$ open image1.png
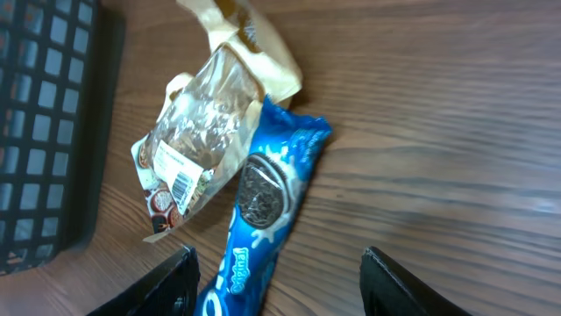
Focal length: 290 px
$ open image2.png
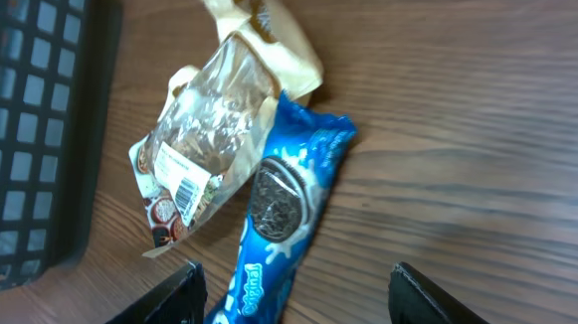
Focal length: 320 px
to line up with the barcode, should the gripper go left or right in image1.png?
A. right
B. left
B
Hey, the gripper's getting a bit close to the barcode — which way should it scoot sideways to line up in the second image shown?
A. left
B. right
A
